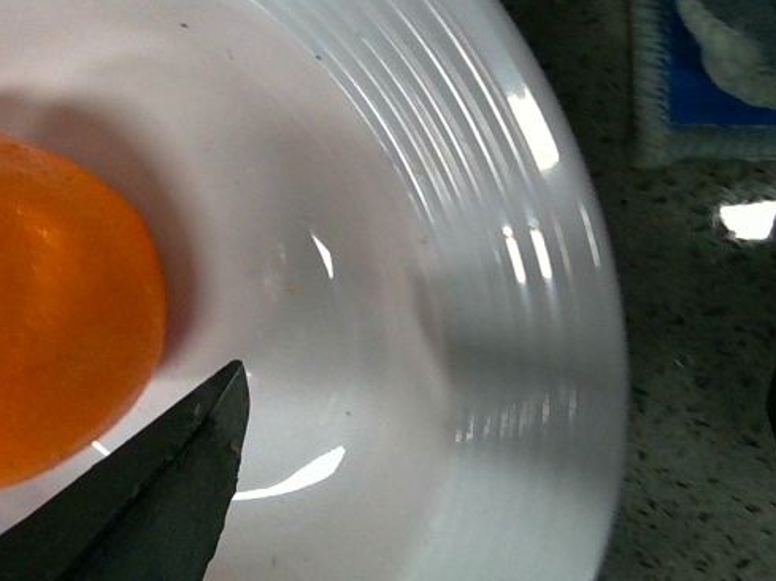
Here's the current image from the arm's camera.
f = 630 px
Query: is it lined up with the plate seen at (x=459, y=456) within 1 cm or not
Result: no
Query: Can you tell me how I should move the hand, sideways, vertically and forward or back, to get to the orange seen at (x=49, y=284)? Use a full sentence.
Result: To bring the fingertips to the orange seen at (x=49, y=284), the gripper must move 7.8 cm left, 0.6 cm up and 1.6 cm forward.
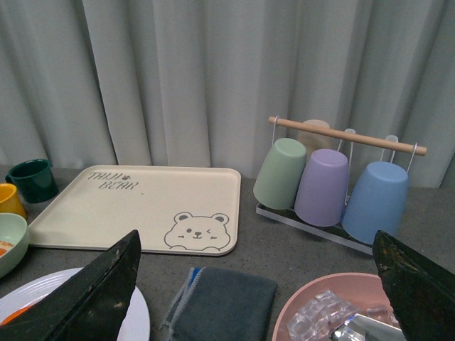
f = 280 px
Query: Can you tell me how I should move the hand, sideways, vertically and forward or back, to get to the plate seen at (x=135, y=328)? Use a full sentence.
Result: To bring the fingertips to the plate seen at (x=135, y=328), the gripper must move 12.2 cm left, 26.8 cm down and 12.7 cm forward.
